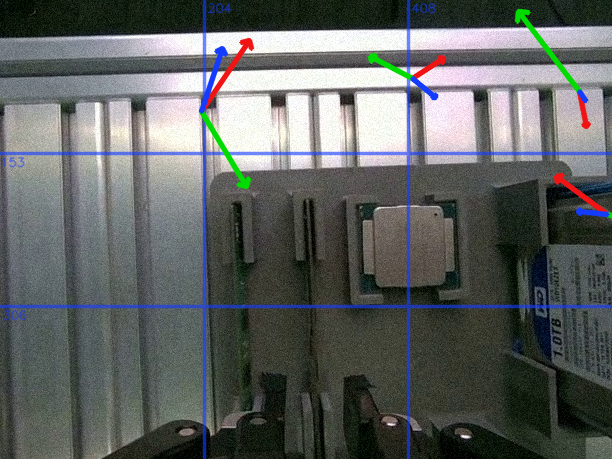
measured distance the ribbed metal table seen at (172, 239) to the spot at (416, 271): 13.6 cm
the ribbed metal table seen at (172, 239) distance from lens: 23.1 cm
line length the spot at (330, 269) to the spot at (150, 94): 14.3 cm
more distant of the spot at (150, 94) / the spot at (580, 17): the spot at (580, 17)
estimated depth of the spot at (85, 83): 23.0 cm
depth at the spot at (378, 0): 114.2 cm
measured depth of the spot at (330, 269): 22.8 cm
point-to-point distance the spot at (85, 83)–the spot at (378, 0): 111.3 cm
